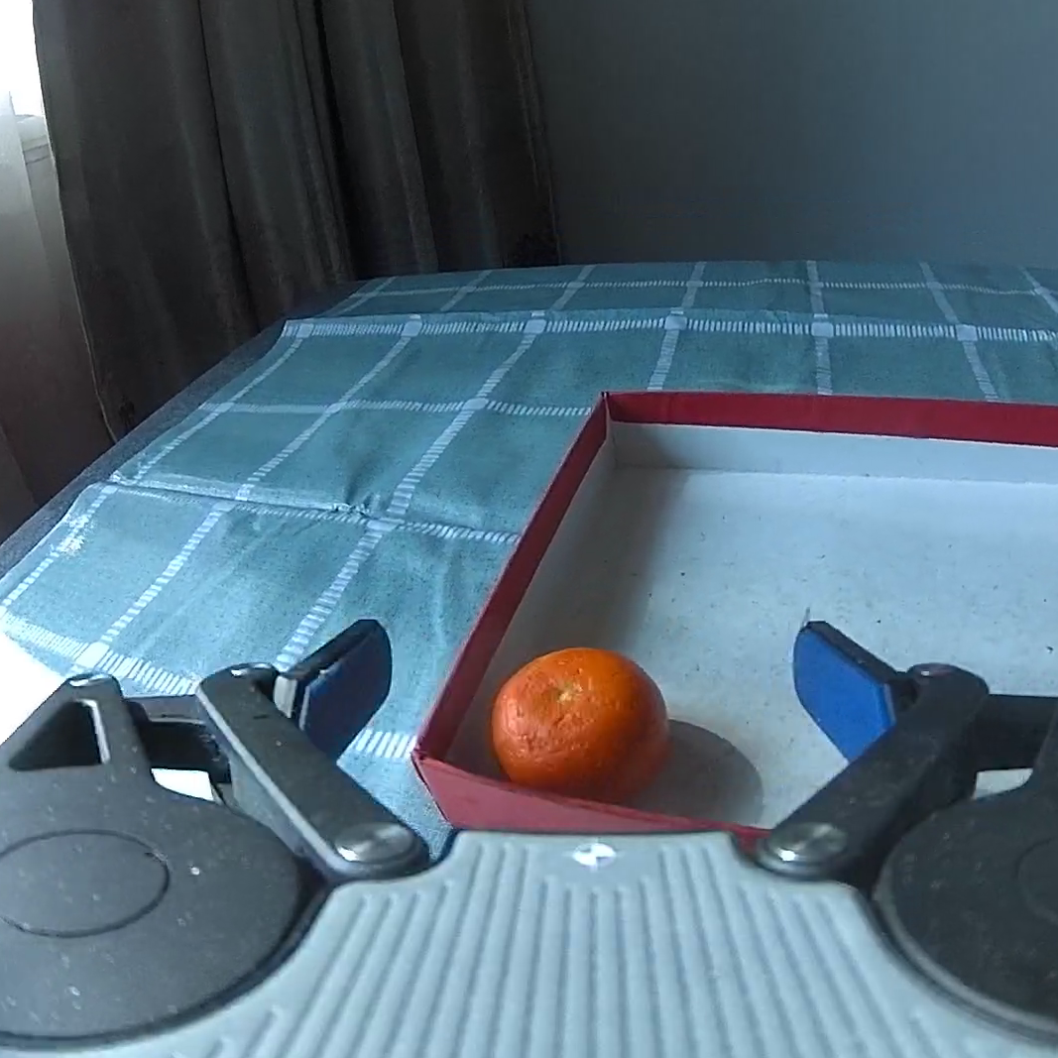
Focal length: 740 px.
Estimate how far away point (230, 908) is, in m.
0.047
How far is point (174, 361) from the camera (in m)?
0.762
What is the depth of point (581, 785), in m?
0.161
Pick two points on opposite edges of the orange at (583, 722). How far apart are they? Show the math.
Physical size ≈ 4.4 cm
Edges: (492, 706), (668, 737)
Apparent size = √((668 − 492)² + (737 − 706)²) = 179 px
